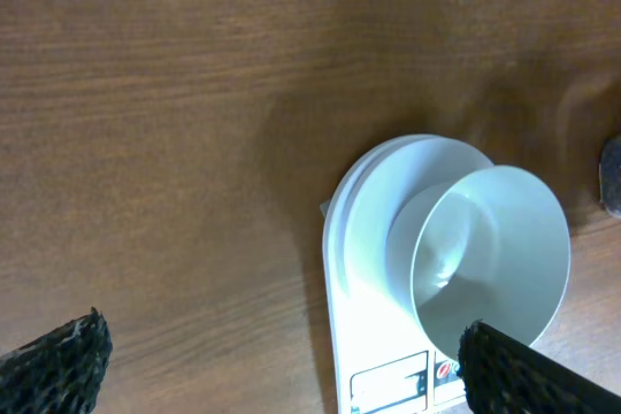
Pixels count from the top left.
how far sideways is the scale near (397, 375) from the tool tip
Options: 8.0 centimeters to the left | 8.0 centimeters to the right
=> 8.0 centimeters to the right
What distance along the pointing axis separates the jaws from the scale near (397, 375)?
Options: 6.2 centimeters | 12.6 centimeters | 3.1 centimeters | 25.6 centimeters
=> 12.6 centimeters
